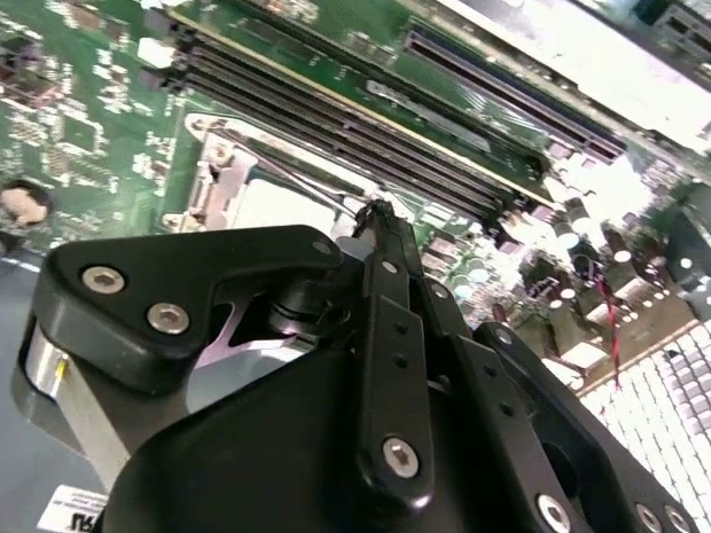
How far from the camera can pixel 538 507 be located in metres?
0.064

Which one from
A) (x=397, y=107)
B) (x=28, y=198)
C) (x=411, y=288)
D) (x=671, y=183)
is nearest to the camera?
(x=411, y=288)

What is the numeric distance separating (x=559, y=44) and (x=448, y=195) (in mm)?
103

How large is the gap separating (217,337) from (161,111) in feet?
0.412

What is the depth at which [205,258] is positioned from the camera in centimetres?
8.9

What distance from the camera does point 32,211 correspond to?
215 millimetres

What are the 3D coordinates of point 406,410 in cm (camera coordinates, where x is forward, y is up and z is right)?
(7.2, -2.3, 0.8)

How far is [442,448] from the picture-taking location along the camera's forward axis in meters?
0.078

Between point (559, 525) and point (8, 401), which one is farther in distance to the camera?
point (8, 401)

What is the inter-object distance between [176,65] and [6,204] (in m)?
0.128

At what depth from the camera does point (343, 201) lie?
0.642ft

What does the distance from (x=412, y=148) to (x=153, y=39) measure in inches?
3.85

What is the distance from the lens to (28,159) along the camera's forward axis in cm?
20.2

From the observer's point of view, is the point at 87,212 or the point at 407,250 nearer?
the point at 407,250

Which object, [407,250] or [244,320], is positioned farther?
[407,250]

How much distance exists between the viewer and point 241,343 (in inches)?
4.01

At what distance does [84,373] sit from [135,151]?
151 millimetres

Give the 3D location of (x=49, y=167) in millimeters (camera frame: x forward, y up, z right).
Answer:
(204, 45, -140)

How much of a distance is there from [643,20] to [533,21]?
86mm

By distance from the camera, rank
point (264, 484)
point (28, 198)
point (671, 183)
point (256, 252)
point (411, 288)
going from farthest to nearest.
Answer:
1. point (28, 198)
2. point (671, 183)
3. point (411, 288)
4. point (256, 252)
5. point (264, 484)

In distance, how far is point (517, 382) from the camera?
0.109 m

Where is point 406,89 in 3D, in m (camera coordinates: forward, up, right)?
(0.161, 0.063, 0.018)

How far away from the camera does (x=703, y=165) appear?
10.3cm
